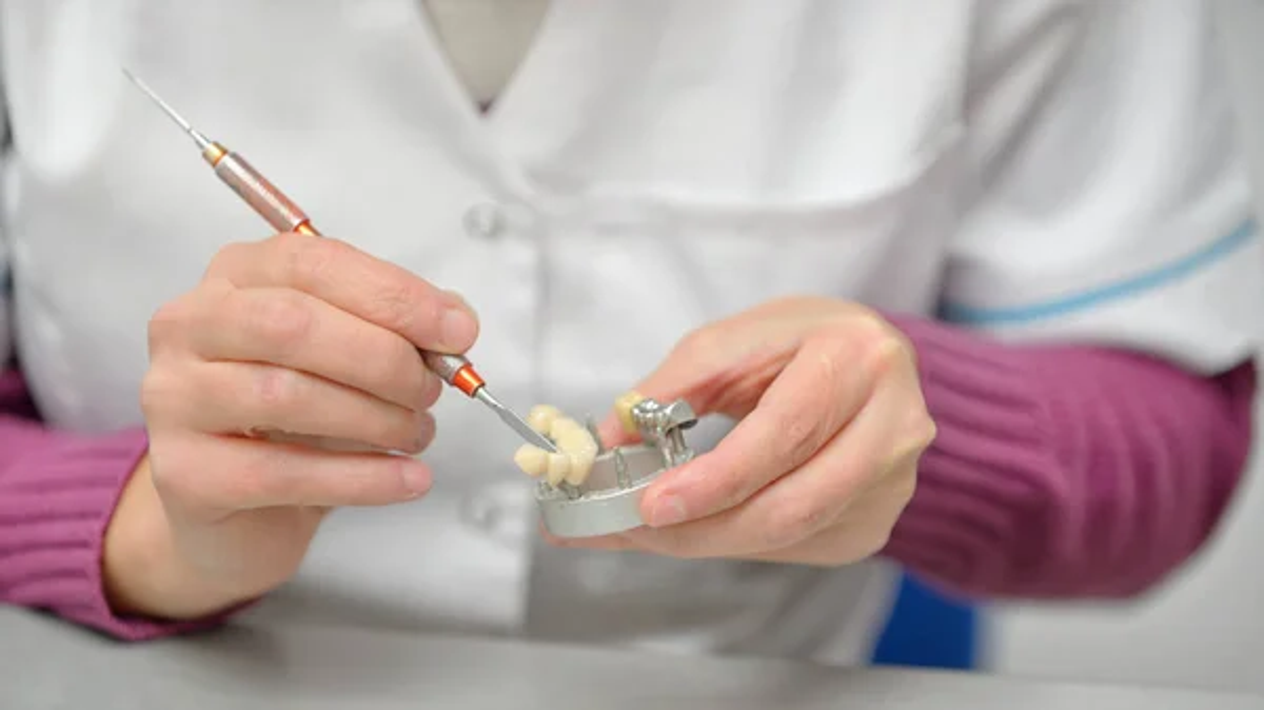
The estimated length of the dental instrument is 17.0 centimetres.
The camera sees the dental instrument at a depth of 52.4 centimetres.
